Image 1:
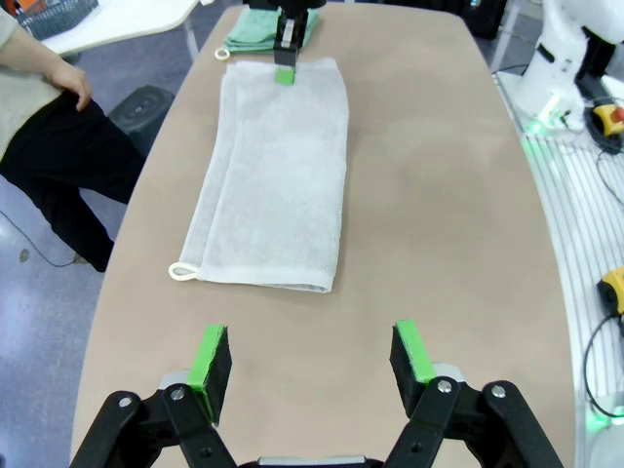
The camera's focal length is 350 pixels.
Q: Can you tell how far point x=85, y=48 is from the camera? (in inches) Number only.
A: 29.3
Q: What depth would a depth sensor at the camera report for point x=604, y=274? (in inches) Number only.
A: 20.7
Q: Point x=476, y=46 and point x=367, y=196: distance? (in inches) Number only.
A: 20.3
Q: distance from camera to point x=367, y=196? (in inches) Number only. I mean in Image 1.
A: 17.6
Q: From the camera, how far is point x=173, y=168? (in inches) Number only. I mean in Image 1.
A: 19.0
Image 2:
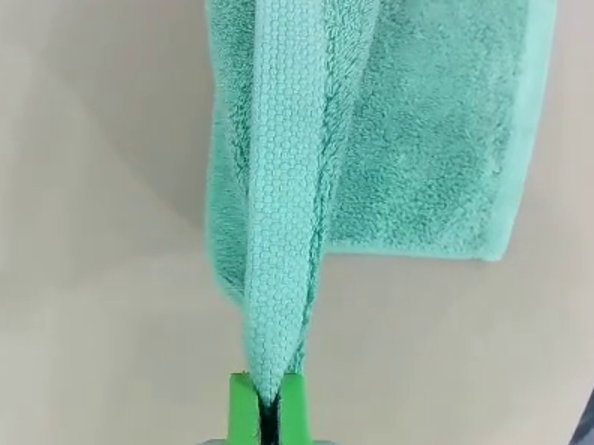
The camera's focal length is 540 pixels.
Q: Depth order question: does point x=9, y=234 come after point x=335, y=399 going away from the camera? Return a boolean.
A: False
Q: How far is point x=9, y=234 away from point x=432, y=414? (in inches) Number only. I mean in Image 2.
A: 11.7
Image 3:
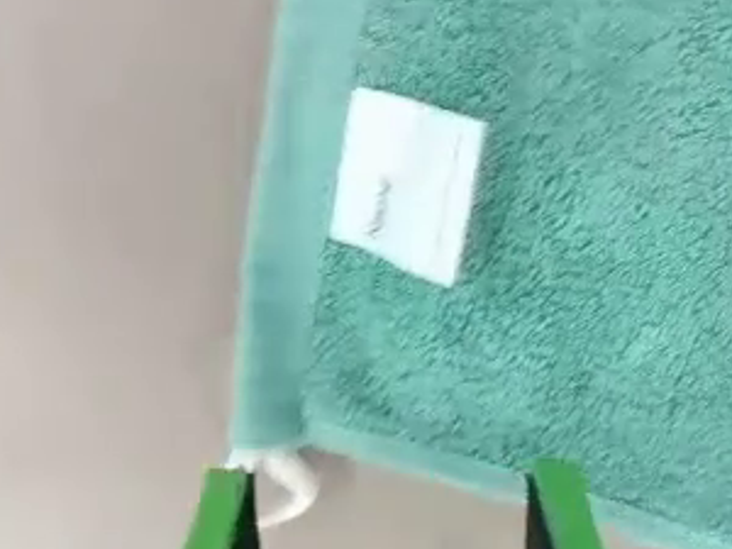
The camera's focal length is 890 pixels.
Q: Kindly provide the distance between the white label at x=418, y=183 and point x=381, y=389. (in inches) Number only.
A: 1.9
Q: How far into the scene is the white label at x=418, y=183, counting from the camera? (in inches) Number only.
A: 6.8
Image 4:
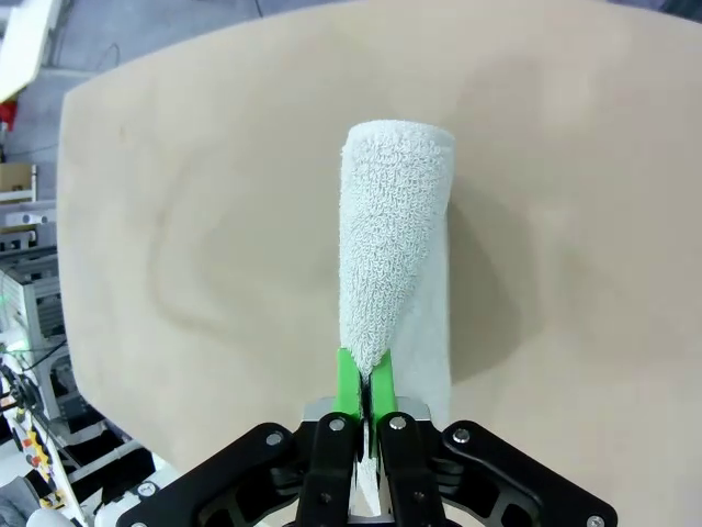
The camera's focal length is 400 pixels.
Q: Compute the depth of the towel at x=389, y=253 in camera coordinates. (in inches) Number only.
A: 5.1
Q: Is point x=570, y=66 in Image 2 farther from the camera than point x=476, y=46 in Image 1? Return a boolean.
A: False
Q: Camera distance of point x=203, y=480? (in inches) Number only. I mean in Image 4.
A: 3.2
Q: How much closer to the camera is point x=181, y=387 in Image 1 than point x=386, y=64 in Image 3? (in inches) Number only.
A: 2.8
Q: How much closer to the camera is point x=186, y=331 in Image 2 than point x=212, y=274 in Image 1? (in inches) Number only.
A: 3.8
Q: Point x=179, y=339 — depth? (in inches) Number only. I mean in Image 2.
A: 11.9
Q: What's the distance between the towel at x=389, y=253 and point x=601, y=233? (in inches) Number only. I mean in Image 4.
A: 7.8
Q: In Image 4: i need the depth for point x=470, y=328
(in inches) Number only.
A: 11.6
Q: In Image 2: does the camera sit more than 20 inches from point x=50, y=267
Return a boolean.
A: False
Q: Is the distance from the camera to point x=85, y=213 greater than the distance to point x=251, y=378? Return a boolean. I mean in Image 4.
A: True
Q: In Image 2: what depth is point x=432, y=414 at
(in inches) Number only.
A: 14.1
